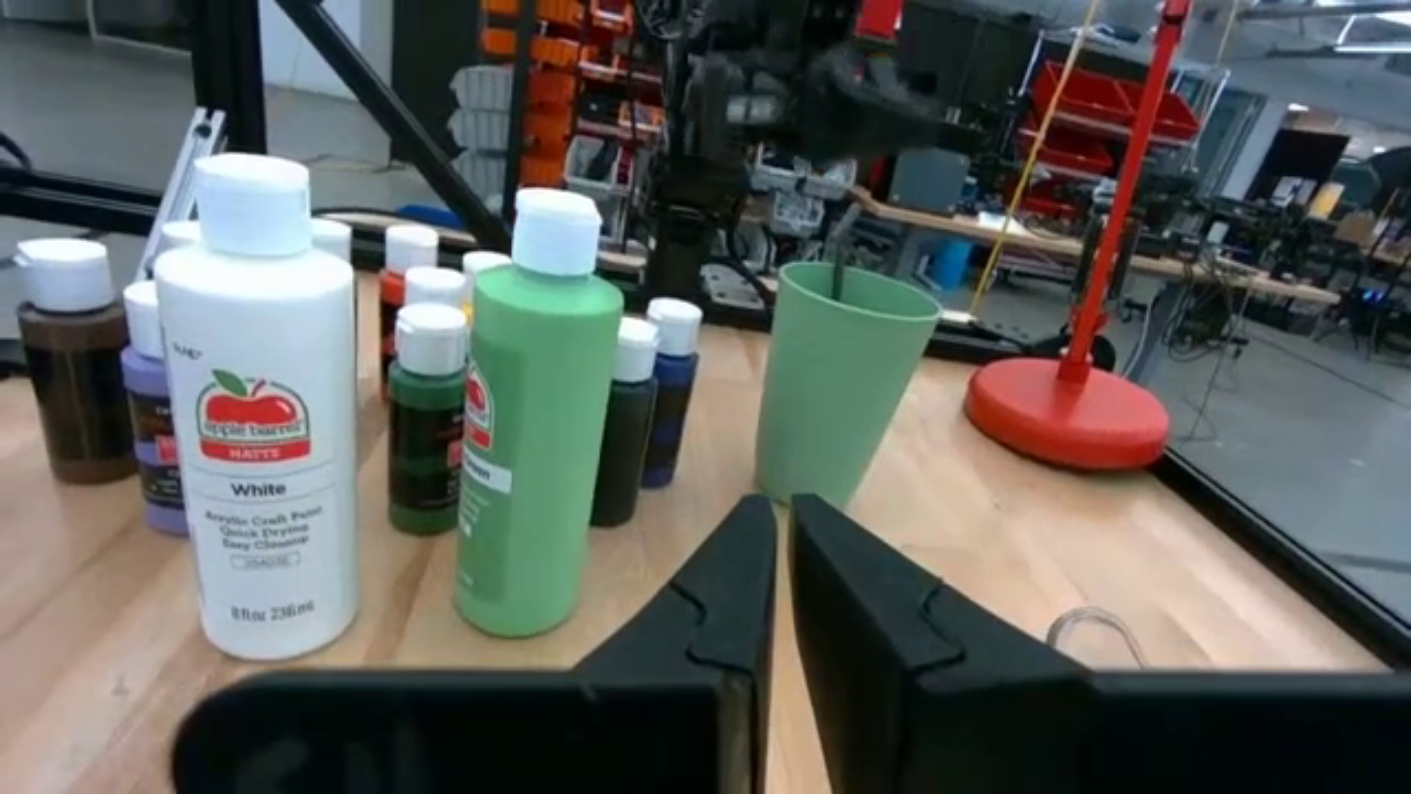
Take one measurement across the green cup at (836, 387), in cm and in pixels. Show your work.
Real size ≈ 6.9 cm
Opposite edges: (766, 375), (898, 399)
Size in pixels = √((898 − 766)² + (399 − 375)²) = 134 px
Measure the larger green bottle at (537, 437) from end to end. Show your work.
Real size ≈ 16.4 cm
Opposite edges: (525, 633), (554, 190)
Size in pixels = √((554 − 525)² + (633 − 190)²) = 444 px
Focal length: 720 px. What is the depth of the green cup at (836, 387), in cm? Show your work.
Depth = focal length × real size / size in pixels = 720 × 6.9 / 134 = 37.1 cm
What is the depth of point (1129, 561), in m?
0.417
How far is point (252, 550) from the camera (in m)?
0.220
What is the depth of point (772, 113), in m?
0.419
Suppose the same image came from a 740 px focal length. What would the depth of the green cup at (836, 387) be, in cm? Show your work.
Depth = focal length × real size / size in pixels = 740 × 6.9 / 134 = 38.1 cm
